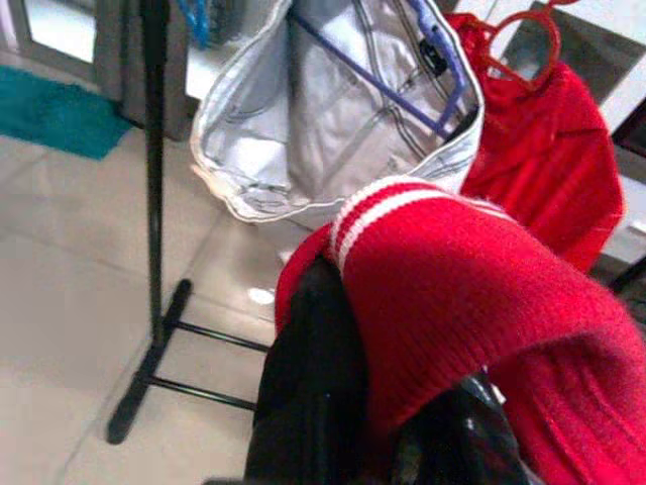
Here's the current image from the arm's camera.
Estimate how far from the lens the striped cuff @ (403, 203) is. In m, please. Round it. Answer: Looks like 0.06 metres.
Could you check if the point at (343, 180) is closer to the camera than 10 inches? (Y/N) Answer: N.
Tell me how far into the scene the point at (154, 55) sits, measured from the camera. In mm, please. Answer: Roughly 438 millimetres from the viewpoint.
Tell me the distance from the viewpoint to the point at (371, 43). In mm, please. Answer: Somewhere near 412 millimetres.
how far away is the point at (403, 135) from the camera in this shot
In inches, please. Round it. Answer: 16 inches, roughly.
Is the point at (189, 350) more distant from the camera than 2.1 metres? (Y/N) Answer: N.
